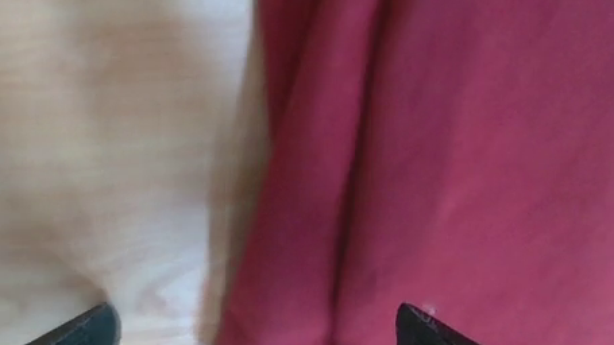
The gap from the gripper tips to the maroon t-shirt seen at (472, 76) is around 9.1cm.
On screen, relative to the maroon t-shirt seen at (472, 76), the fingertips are lower.
